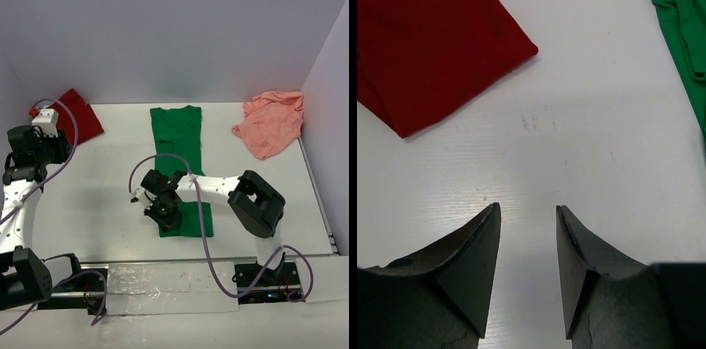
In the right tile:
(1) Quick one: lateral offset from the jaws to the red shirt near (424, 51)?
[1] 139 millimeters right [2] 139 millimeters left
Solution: 2
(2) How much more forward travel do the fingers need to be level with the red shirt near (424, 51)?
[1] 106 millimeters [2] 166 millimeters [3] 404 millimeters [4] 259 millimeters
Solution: 4
